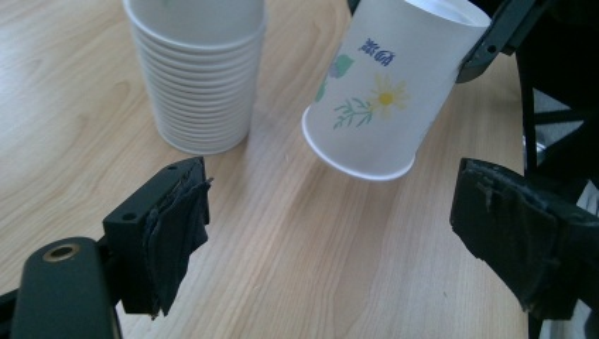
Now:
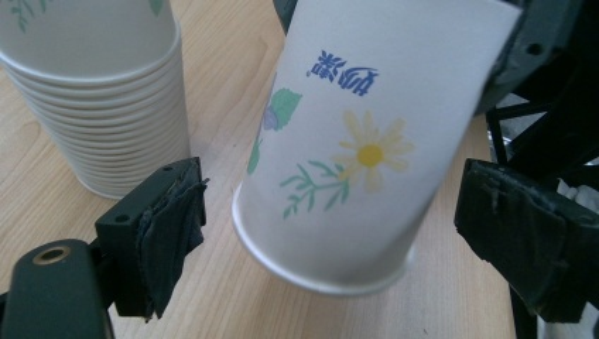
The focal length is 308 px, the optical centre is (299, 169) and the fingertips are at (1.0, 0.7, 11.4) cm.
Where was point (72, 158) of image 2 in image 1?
[164, 113]
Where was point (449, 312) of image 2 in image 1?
[469, 282]
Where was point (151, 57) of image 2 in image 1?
[245, 36]
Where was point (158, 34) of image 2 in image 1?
[250, 18]
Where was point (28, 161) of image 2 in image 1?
[120, 114]
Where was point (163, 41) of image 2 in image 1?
[252, 24]
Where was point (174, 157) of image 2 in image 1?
[241, 122]
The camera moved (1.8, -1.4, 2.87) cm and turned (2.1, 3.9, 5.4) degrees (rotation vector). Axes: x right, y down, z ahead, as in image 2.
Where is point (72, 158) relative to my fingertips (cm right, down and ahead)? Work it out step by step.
Match in image 1: (164, 113)
Lens distortion: small
With the camera's turn undone = (164, 113) rotated by (-2.1, -3.9, -5.4) degrees = (135, 137)
Shift in x = 135 − 72 = 63 px
Pixels from centre = 135 − 299 = -164 px
Depth = (focal length × move right − pixels from centre × move ahead) ÷ shift = (308 × 1.8 − (-164) × 2.87) ÷ 63 = (554.4 − (-470.68)) ÷ 63 = 1025.08 ÷ 63 = 16.3 cm
Right of the camera ≈ -12.2 cm
Down from the camera ≈ -0.6 cm
Offset = (right, down, depth) − fingertips = (-12.2, -0.6, 16.3) − (1.0, 0.7, 11.4) = (-13.2, -1.3, 4.9) cm
Between the fingers? no
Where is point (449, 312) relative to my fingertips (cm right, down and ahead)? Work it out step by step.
Match in image 1: (469, 282)
Lens distortion: small
With the camera's turn undone = (469, 282) rotated by (-2.1, -3.9, -5.4) degrees = (455, 275)
Shift in y = 275 − 312 = -37 px
Pixels from centre = 275 − 169 = 106 px
Depth = (focal length × move down − pixels from centre × move ahead) ÷ shift = (308 × (-1.4) − 106 × 2.87) ÷ (-37) = (-431.2 − 304.22) ÷ (-37) = -735.42 ÷ (-37) = 19.9 cm
Right of the camera ≈ 9.8 cm
Down from the camera ≈ 9.4 cm
Offset = (right, down, depth) − fingertips = (9.8, 9.4, 19.9) − (1.0, 0.7, 11.4) = (8.8, 8.7, 8.5) cm
Between the fingers? no
